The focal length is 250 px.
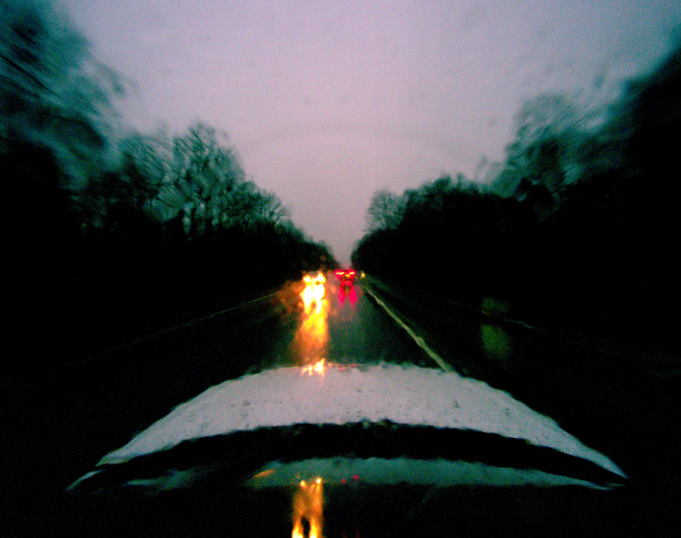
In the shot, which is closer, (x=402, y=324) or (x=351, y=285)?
(x=402, y=324)

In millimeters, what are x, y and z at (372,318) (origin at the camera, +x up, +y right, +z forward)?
(-1529, 840, 7756)

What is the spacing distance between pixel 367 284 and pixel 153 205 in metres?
17.9

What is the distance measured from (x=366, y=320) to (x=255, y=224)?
2101cm

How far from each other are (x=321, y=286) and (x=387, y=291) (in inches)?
498

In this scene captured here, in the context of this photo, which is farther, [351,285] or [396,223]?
[396,223]

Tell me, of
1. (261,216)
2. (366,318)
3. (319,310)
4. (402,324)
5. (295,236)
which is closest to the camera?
(402,324)

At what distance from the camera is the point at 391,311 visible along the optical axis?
894 cm

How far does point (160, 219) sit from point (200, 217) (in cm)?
1243

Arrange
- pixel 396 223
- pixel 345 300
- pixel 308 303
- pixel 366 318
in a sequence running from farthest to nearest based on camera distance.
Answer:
1. pixel 396 223
2. pixel 345 300
3. pixel 308 303
4. pixel 366 318

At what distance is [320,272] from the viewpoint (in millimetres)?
28420

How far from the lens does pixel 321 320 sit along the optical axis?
25.2ft

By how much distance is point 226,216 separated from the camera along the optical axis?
29.9 meters

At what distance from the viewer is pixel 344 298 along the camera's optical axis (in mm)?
25462

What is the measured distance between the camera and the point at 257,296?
16586 mm

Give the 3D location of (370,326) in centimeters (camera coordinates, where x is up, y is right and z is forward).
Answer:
(-152, 64, 661)

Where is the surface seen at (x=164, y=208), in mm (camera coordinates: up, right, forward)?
(3027, -9390, 13247)

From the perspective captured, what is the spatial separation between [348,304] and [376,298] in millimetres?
12684

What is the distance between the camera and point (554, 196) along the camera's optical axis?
10.7 meters

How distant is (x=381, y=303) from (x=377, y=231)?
39.0 meters

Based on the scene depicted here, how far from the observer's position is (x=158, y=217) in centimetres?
1362

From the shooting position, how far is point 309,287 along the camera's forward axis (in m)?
28.2

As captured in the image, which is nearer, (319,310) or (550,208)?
(319,310)
